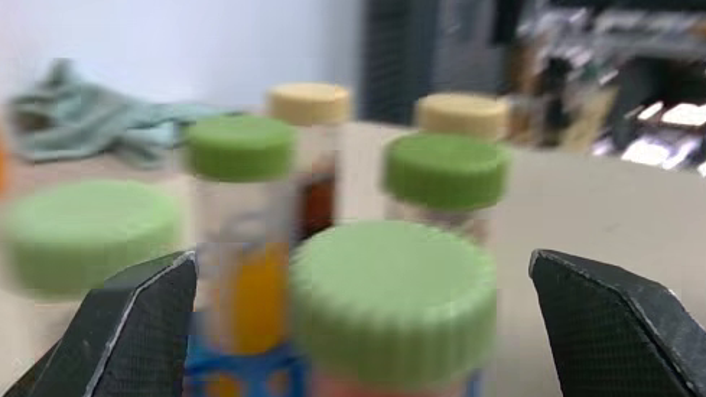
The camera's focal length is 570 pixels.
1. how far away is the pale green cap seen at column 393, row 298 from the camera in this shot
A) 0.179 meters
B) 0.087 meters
B
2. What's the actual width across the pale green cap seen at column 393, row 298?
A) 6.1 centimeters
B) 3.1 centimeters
B
